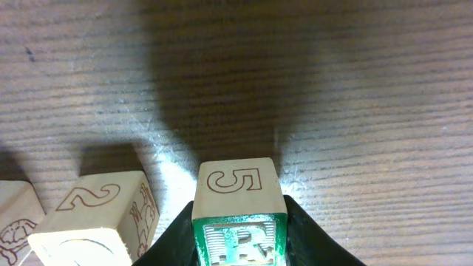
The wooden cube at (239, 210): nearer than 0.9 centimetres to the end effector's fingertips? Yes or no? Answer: No
